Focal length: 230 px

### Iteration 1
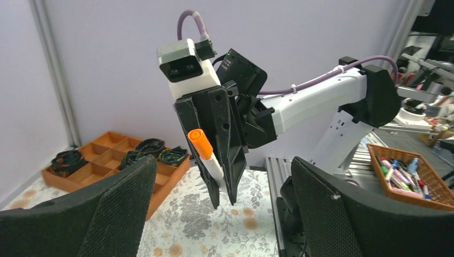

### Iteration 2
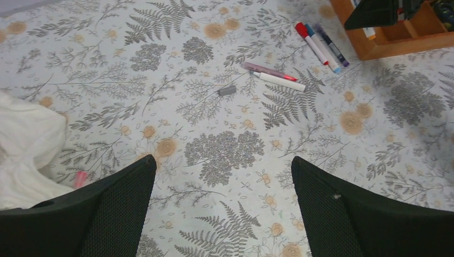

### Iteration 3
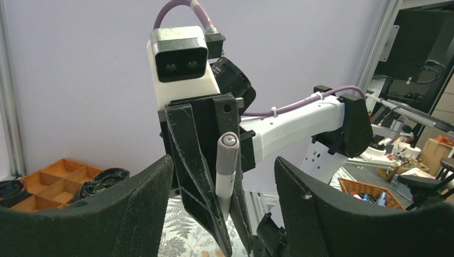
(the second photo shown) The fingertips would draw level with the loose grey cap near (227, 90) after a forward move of 231 millimeters.
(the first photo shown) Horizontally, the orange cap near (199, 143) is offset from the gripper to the left.
